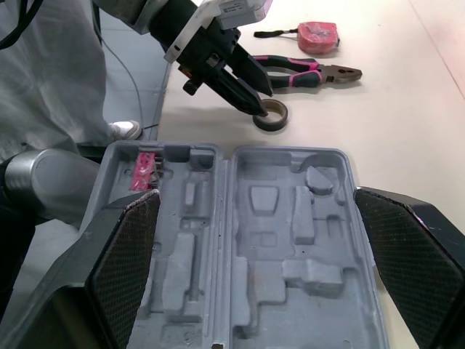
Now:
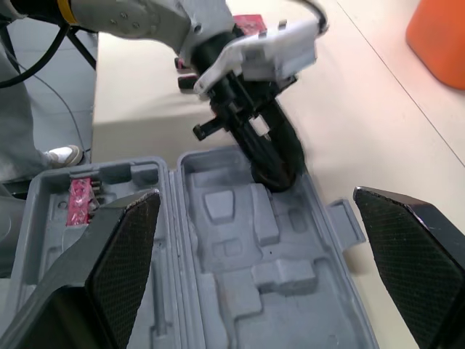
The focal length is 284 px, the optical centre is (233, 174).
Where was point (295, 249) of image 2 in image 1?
[327, 254]
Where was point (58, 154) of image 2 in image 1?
[120, 127]
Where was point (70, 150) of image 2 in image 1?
[131, 125]
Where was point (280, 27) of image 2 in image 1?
moved
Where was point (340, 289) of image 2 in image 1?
[364, 301]
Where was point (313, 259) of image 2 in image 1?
[343, 267]
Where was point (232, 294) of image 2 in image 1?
[261, 280]
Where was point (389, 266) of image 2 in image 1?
on the gripper
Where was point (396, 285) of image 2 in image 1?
on the gripper
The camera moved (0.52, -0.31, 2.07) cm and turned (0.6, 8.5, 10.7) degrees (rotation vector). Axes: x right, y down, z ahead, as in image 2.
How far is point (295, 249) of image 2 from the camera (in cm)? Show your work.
Same point in image 1: (327, 254)
Lens distortion: small
Without the rotation = (327, 254) rotated by (-0.6, -8.5, -10.7) degrees = (295, 240)
Disparity in y = 240 - 249 = -9 px, too small to triangulate
Depth by eye ~ 23.7 cm
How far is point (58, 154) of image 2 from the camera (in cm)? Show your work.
Same point in image 1: (120, 127)
Lens distortion: small
Without the rotation = (120, 127) rotated by (-0.6, -8.5, -10.7) degrees = (61, 154)
Disparity in x = 61 - 58 = 3 px, too small to triangulate
Depth by eye ~ 98.5 cm
